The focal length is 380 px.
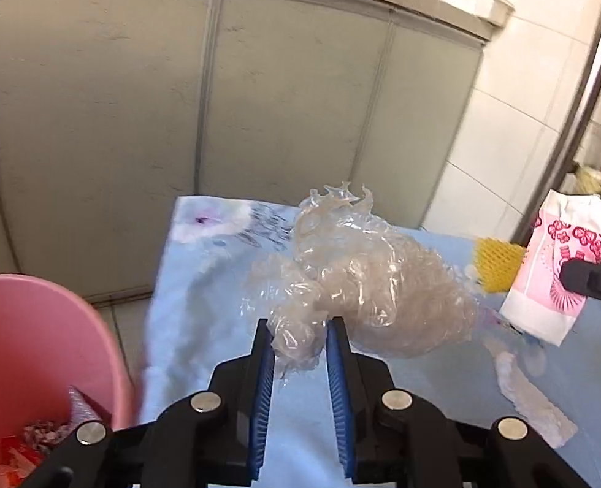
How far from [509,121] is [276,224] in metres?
0.851

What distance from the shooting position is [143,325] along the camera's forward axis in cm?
79.6

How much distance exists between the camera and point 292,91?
2.311ft

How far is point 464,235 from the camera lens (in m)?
1.107

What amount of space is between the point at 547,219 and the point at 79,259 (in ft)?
2.543

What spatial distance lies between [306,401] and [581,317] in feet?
1.162

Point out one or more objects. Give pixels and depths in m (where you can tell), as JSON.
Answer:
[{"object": "crumpled clear plastic bag", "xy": [367, 286]}, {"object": "metal rack", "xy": [600, 63], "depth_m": 0.360}, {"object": "white foam strip", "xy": [532, 395], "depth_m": 0.248}]

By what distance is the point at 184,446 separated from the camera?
0.211 ft

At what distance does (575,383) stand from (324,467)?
26.2cm

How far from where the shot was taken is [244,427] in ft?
0.245

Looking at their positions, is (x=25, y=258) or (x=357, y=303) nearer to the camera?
(x=357, y=303)

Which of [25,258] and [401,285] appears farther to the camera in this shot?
[25,258]

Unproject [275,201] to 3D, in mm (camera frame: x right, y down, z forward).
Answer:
(-58, -97, 857)

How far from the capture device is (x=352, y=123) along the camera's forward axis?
830mm

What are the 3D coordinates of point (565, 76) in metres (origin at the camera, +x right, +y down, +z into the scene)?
(0.662, -0.415, 0.705)

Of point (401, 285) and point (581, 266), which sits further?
point (581, 266)

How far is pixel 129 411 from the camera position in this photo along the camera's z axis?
0.186 meters

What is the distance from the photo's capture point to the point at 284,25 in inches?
23.90
